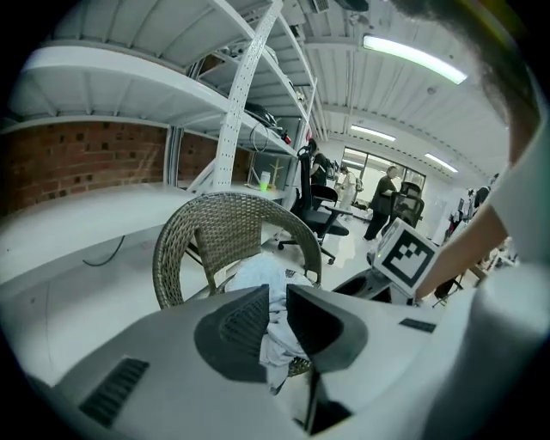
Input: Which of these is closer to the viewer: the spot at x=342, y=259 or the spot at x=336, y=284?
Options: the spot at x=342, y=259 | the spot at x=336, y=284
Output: the spot at x=336, y=284
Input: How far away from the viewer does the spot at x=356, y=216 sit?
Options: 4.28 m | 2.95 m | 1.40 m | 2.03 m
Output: 4.28 m
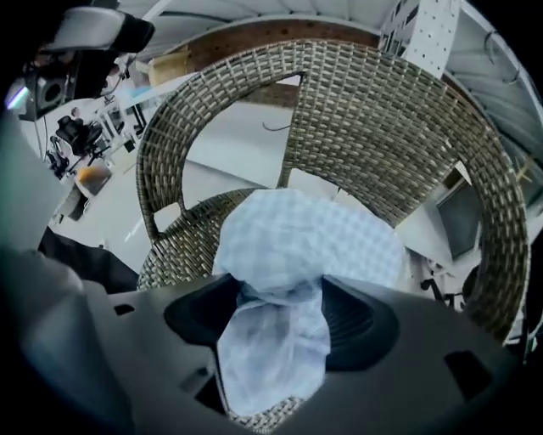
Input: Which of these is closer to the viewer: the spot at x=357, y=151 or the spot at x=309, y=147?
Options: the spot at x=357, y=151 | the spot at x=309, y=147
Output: the spot at x=357, y=151
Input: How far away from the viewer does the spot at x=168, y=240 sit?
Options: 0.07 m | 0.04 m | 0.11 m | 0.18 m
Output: 0.18 m
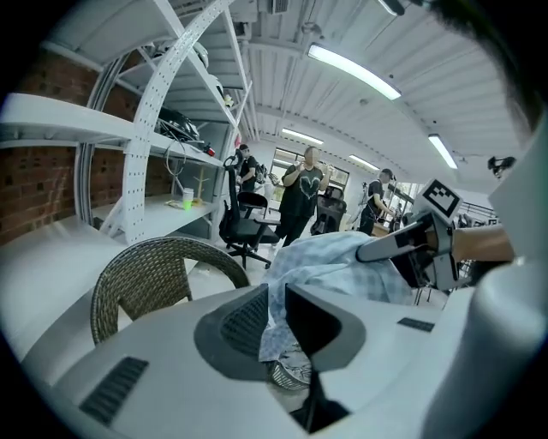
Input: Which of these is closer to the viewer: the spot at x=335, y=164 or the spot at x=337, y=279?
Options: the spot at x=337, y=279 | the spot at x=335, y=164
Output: the spot at x=337, y=279
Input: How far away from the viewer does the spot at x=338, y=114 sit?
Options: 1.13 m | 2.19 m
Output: 2.19 m
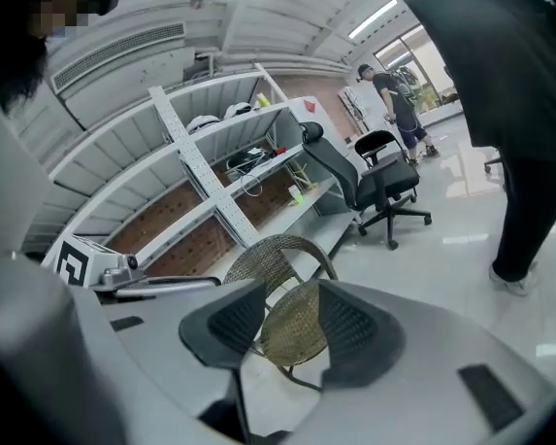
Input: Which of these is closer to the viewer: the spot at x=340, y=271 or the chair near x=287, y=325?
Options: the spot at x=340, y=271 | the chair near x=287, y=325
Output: the chair near x=287, y=325
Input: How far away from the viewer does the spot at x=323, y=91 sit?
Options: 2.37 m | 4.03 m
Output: 2.37 m
